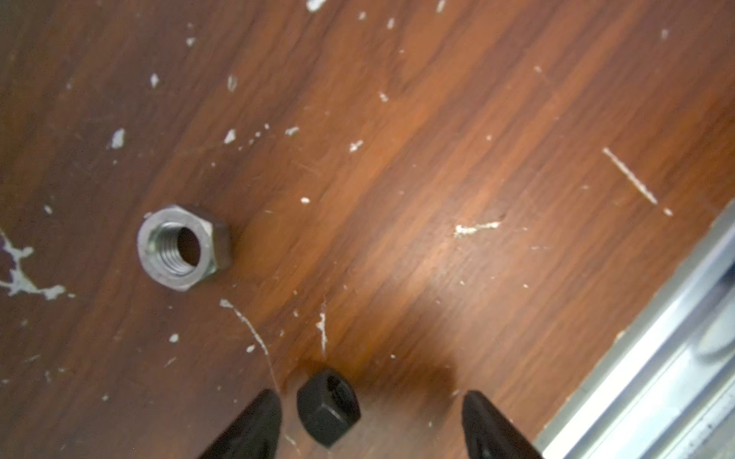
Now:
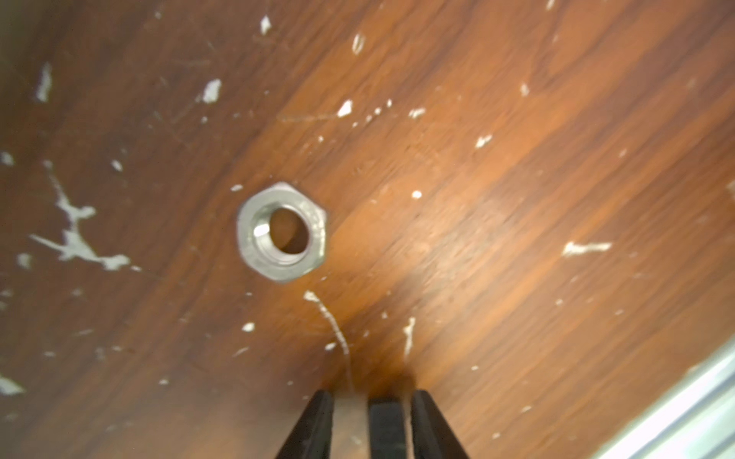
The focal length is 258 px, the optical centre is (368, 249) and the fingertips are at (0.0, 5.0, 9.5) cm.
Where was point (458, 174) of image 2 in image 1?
[339, 177]
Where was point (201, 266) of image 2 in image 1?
[126, 287]
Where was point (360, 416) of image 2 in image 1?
[291, 415]
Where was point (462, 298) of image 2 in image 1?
[365, 289]
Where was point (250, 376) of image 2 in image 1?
[182, 385]
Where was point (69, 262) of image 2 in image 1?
[16, 297]
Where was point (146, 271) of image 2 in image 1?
[80, 297]
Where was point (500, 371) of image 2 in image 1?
[419, 357]
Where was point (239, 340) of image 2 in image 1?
[167, 351]
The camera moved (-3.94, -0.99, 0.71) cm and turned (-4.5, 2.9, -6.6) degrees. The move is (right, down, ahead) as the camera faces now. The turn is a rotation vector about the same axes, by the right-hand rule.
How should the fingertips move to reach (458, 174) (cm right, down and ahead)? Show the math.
Match in image 1: (339, 177)
Lens distortion: small
Corrected for the turn = (339, 177) rotated by (4.5, -2.9, 6.6) degrees = (335, 150)
Shift in x = 335 - 458 = -123 px
Pixels from centre = 335 - 368 = -33 px
Depth = (focal length · move right - pixels from centre · move ahead) / shift = (258 · (-3.94) - (-33) · 0.71) / (-123) = (-1016.52 - (-23.43)) / (-123) = -993.09 / (-123) = 8.1 cm
Right of the camera ≈ 2.8 cm
Down from the camera ≈ -2.2 cm
From the fingertips = (right, down, depth) - fingertips = (2.8, -2.2, 8.1) - (0.0, 5.0, 9.5) = (2.8, -7.2, -1.4) cm
Is that point where the fingertips would close? no
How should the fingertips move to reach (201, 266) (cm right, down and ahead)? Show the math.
Match in image 1: (126, 287)
Lens distortion: small
Corrected for the turn = (126, 287) rotated by (4.5, -2.9, 6.6) degrees = (100, 238)
Shift in x = 100 - 201 = -101 px
Pixels from centre = 100 - 368 = -268 px
Depth = (focal length · move right - pixels from centre · move ahead) / shift = (258 · (-3.94) - (-268) · 0.71) / (-101) = (-1016.52 - (-190.28)) / (-101) = -826.24 / (-101) = 8.2 cm
Right of the camera = (x - centre x) · depth / focal length = (201 - 368) · 8.2 / 258 = -5.3 cm
Down from the camera = (y - centre y) · depth / focal length = (266 - 249) · 8.2 / 258 = 0.5 cm
From the fingertips = (right, down, depth) - fingertips = (-5.3, 0.5, 8.2) - (0.0, 5.0, 9.5) = (-5.3, -4.5, -1.3) cm
Is that point where the fingertips would close? no
